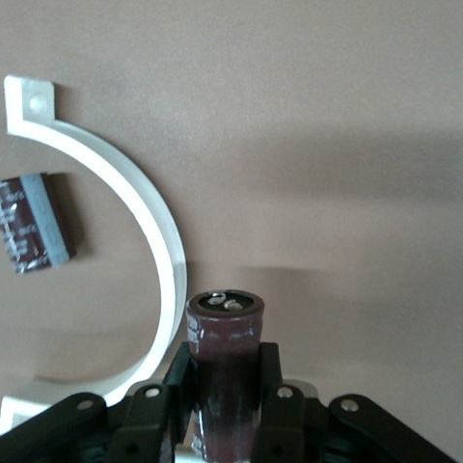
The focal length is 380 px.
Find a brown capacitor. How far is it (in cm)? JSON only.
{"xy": [225, 318], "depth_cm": 12.9}
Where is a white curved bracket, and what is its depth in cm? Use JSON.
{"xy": [30, 98], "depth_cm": 17.0}
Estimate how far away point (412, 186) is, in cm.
17.8
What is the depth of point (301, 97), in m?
0.17
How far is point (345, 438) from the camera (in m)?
0.10
